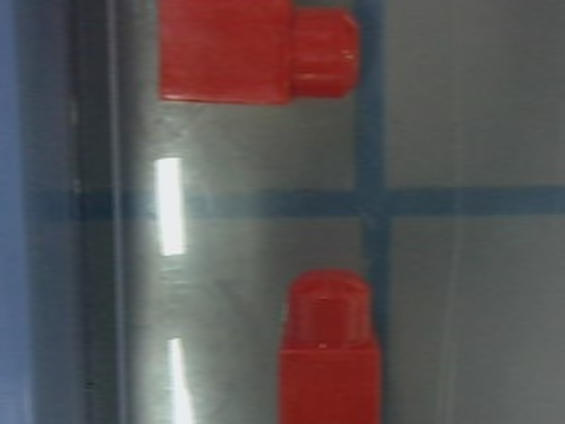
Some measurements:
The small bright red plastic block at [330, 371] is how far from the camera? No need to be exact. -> 24cm.
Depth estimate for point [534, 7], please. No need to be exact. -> 26cm.
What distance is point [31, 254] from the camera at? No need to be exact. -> 24cm.
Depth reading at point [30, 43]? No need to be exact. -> 24cm.
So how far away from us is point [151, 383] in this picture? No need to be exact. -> 28cm.
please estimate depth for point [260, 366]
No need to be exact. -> 28cm.
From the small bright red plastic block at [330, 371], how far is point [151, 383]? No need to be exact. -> 7cm.
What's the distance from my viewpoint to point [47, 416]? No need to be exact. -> 26cm.
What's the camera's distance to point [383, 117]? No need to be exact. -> 27cm.
